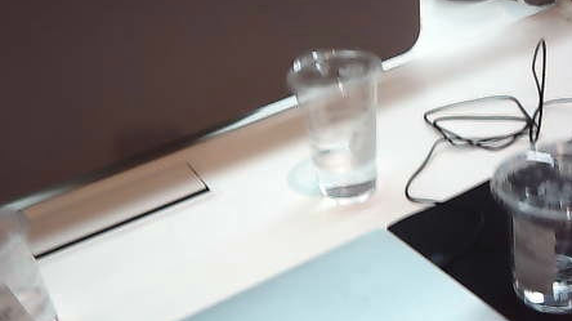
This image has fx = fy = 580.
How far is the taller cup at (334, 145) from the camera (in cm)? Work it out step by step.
True size ~ 15.9 cm
Endpoints: (334, 50), (334, 199)
Apparent size = 199 - 50 = 149 px
Distance = focal length * true size / apparent size = 580 * 15.9 / 149 = 61.9 cm
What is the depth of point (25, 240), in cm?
50.4
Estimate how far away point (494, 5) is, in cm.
108.1
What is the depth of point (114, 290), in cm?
60.3
